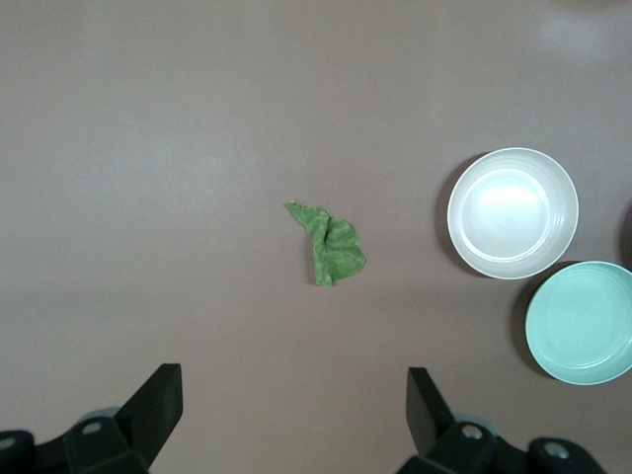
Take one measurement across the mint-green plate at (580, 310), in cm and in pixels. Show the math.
Real size ≈ 19.6 cm
Opposite edges: (578, 263), (578, 384)
Size in pixels = 384 - 263 = 121 px
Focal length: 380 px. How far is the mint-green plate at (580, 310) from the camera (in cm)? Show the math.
Distance from the camera = focal length · real size / size in pixels = 380 · 19.6 / 121 = 61.6 cm
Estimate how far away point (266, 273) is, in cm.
60.4
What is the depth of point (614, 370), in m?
0.61
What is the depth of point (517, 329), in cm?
61.6
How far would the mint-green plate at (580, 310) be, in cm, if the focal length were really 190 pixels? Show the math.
Distance from the camera = focal length · real size / size in pixels = 190 · 19.6 / 121 = 30.8 cm
